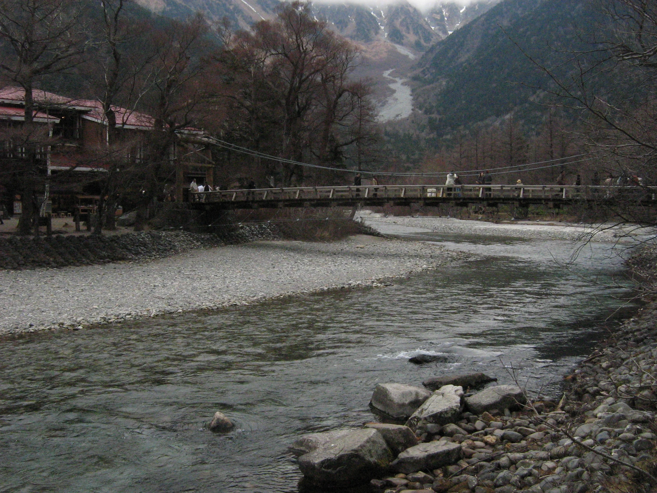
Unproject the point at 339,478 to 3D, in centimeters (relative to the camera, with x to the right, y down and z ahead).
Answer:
(10, 216, 506)

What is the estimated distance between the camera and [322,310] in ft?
44.7

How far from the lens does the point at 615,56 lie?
5.23 m

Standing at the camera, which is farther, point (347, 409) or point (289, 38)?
point (289, 38)

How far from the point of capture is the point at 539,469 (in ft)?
15.3

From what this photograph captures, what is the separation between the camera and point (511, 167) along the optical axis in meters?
36.8

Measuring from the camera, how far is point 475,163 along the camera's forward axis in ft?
235

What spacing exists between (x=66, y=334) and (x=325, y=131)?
31173 mm

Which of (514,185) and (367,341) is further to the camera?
(514,185)

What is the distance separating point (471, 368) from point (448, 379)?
1086mm

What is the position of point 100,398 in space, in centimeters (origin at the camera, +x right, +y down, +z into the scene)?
(-307, 204, 730)

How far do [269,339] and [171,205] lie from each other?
19.6m

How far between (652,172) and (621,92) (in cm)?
111

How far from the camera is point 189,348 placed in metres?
9.90

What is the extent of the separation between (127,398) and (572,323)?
9138 millimetres

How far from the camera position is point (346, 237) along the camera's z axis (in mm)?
34781

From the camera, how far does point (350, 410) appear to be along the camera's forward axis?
6.85 metres

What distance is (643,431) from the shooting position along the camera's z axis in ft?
15.5

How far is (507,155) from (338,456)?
6349cm

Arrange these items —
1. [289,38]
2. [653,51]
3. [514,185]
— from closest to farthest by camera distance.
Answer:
[653,51] < [514,185] < [289,38]

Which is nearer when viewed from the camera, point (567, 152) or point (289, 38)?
point (289, 38)

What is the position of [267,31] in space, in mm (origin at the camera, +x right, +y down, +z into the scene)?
(-4178, -14638, 37031)

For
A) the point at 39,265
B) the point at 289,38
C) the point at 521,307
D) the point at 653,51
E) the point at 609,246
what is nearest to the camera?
the point at 653,51
